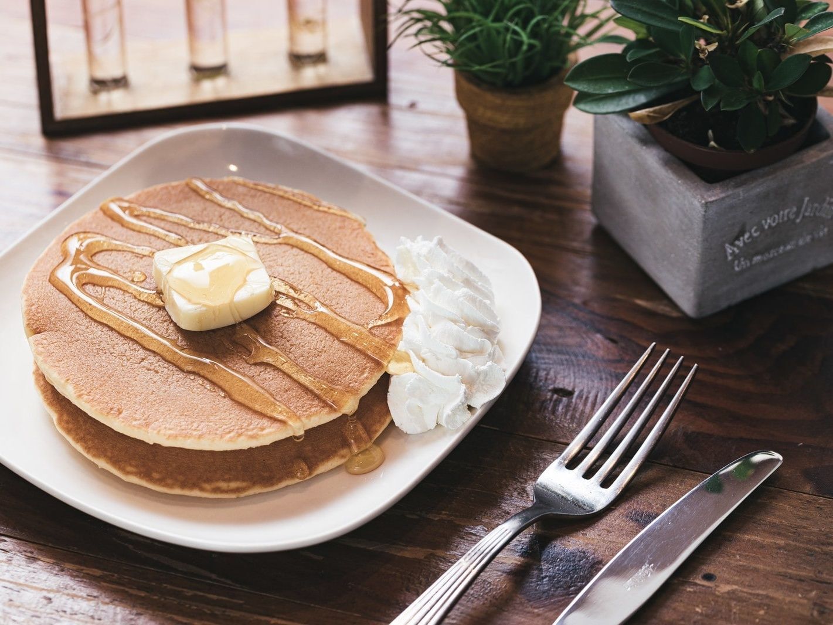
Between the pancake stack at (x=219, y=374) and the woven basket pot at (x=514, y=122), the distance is 193 mm.
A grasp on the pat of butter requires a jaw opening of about 41 mm.
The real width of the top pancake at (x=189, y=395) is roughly 128 mm.
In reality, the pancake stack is 132 mm wide.
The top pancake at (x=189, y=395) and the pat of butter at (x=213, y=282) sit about 43 mm from each other.
